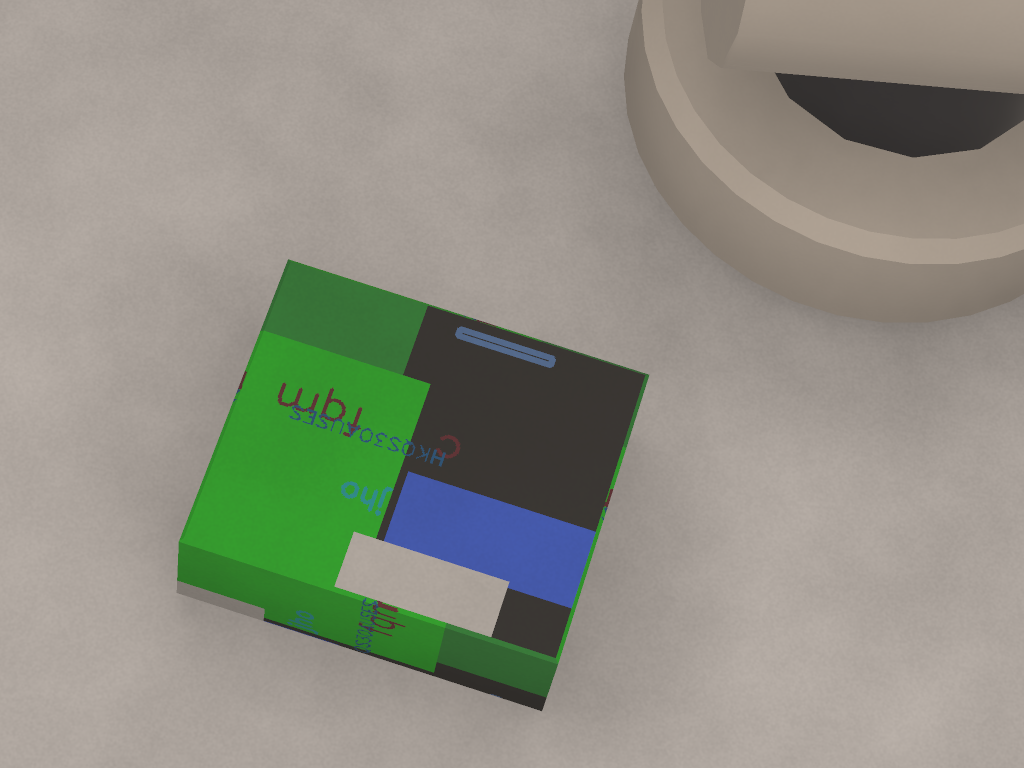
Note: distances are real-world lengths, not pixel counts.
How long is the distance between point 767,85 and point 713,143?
0.02 meters

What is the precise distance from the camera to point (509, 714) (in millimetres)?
640

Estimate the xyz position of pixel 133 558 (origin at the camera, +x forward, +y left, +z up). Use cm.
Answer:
(64.6, 7.9, -3.6)

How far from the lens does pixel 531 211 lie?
27.34 inches

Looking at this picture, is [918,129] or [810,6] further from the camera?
[918,129]

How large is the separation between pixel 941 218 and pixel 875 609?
85mm

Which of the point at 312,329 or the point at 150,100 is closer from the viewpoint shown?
the point at 312,329

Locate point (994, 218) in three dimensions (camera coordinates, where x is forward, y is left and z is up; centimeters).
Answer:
(66.6, -10.4, 3.6)

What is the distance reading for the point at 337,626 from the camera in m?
0.63

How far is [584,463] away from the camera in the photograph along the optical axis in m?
0.64

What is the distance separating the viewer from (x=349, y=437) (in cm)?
63.3

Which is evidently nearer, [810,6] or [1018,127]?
[810,6]

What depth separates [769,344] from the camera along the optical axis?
68.6 cm

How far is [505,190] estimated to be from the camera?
69.6 cm

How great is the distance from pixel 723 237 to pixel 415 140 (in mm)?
74

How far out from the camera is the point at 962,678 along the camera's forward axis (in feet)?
2.15

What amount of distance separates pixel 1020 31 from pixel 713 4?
70 mm

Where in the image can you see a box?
[410, 484]
